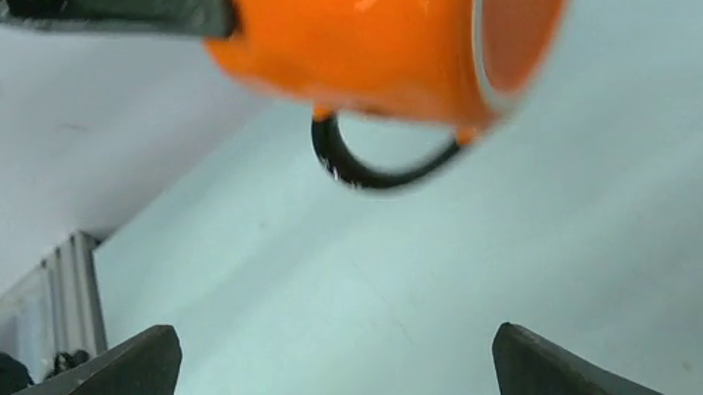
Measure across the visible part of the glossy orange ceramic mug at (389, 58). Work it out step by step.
Physical span ≈ 9.3 cm
Opposite edges: (216, 58), (542, 58)
Apparent span = 542 - 216 = 326 px
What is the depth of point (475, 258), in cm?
45.9
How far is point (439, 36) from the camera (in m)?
0.120
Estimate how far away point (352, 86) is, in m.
0.139
